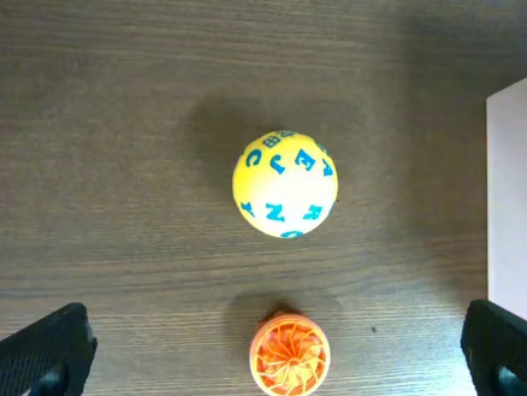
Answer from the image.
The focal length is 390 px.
the orange disc at (x=289, y=356) left-right offset from the gripper axis: 5 mm right.
the yellow ball at (x=284, y=177) along-axis distance ahead of gripper: 129 mm.
wrist frame vert delta from the tool axis to the orange disc at (x=289, y=356): 132 mm down.
fingertip plane to the orange disc at (x=289, y=356): 101 mm.
